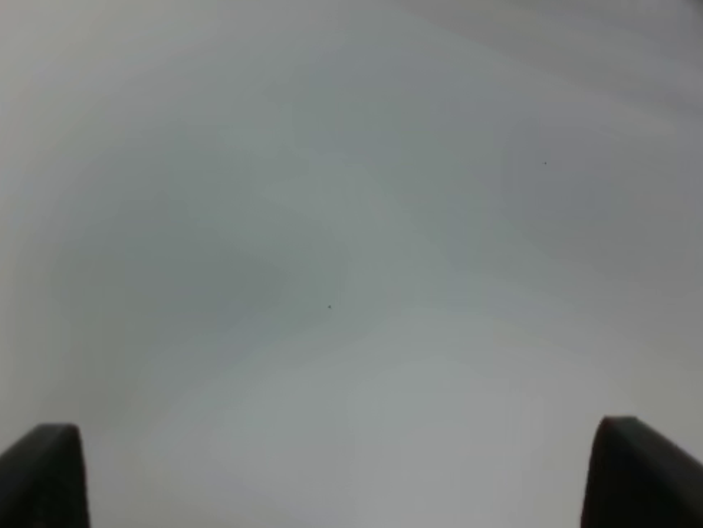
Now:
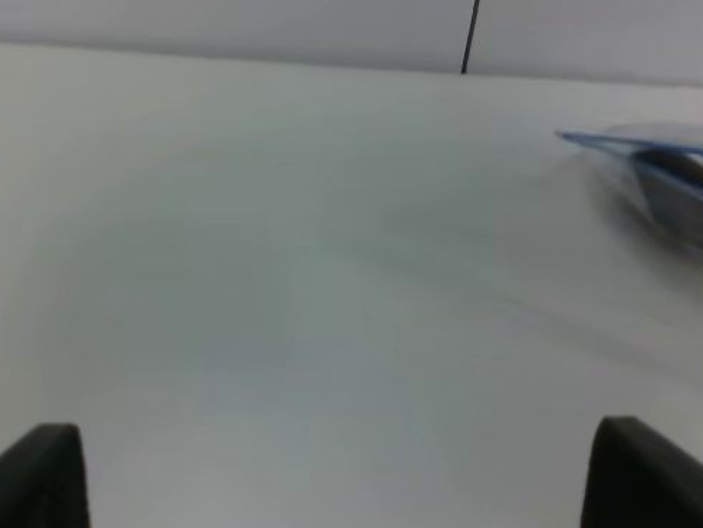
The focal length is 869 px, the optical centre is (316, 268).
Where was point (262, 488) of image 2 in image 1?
[302, 222]
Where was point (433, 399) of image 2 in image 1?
[479, 149]
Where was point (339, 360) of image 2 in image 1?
[383, 113]
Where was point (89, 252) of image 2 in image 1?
[128, 12]
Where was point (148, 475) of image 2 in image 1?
[188, 207]
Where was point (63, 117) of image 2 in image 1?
out of view
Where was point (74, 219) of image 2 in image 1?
out of view
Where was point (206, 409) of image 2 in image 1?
[246, 153]
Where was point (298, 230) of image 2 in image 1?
out of view
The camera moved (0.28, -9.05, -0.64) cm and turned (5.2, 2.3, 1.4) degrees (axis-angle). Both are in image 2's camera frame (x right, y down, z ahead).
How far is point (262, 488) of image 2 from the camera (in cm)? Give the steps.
Match in image 1: (302, 222)
Lens distortion: small
Corrected for the turn = (302, 222) rotated by (-5.2, -2.3, -1.4) degrees = (267, 302)
Parallax in y = 302 - 488 = -186 px
Pixels from centre = 302 - 268 = 34 px
Depth = (focal length * move down - pixels from centre * move ahead) / parallax = (869 * (-9.05) - 34 * (-0.64)) / (-186) = (-7864.45 - (-21.76)) / (-186) = -7842.69 / (-186) = 42.2 cm
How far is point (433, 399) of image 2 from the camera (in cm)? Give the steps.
Match in image 1: (479, 149)
Lens distortion: small
Corrected for the turn = (479, 149) rotated by (-5.2, -2.3, -1.4) degrees = (440, 226)
Parallax in y = 226 - 399 = -173 px
Pixels from centre = 226 - 268 = -42 px
Depth = (focal length * move down - pixels from centre * move ahead) / parallax = (869 * (-9.05) - (-42) * (-0.64)) / (-173) = (-7864.45 - 26.88) / (-173) = -7891.33 / (-173) = 45.6 cm
